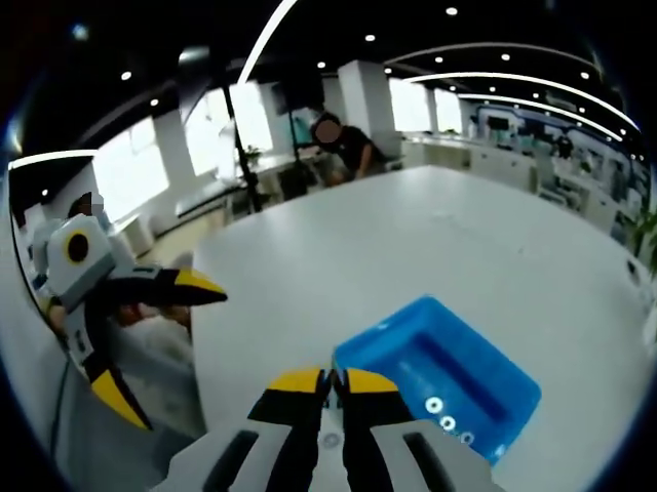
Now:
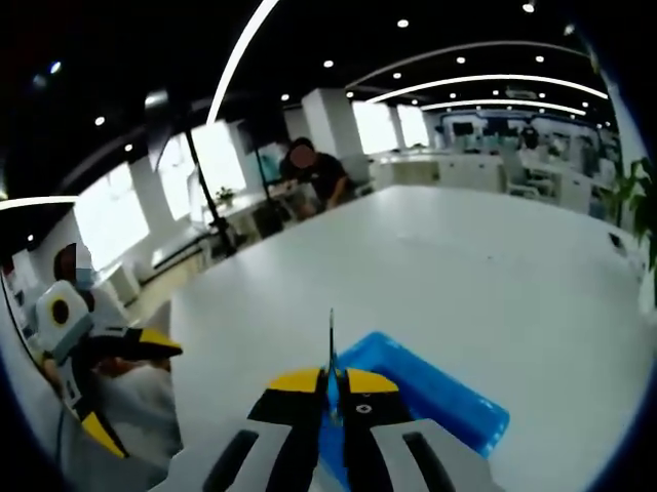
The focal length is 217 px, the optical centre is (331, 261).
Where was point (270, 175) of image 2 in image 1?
[302, 138]
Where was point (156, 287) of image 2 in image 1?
[172, 240]
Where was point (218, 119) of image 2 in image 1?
[249, 80]
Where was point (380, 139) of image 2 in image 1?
[414, 120]
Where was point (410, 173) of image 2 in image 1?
[441, 156]
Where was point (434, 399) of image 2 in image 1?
[470, 369]
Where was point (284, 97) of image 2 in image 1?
[320, 65]
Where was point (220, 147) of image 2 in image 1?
[252, 105]
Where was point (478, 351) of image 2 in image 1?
[507, 331]
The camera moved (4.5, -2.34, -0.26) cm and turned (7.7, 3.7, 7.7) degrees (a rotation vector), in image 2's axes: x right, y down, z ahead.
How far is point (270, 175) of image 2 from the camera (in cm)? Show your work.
Match in image 1: (302, 138)
Lens distortion: too large to triangulate
Depth by eye ~ 177.5 cm
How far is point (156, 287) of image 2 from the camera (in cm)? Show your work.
Match in image 1: (172, 240)
Lens distortion: too large to triangulate
Depth by eye ~ 268.5 cm
